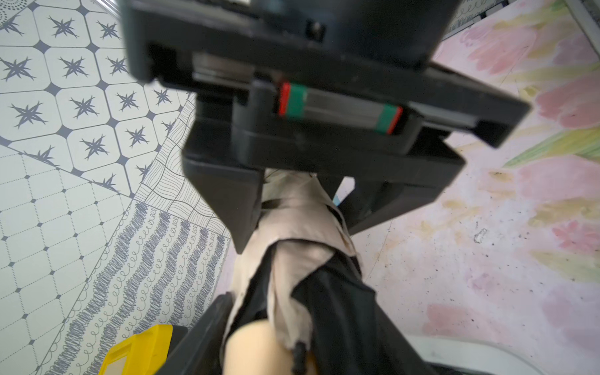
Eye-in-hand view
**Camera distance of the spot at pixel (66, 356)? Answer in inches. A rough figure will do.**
roughly 16 in

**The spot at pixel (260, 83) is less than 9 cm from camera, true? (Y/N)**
Y

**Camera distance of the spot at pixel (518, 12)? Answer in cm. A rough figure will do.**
roughly 35 cm

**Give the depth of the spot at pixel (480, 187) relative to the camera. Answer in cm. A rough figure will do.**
roughly 29 cm

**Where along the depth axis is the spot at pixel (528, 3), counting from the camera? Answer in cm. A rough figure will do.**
roughly 34 cm

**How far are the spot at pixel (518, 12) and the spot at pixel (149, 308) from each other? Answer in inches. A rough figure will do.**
roughly 34 in

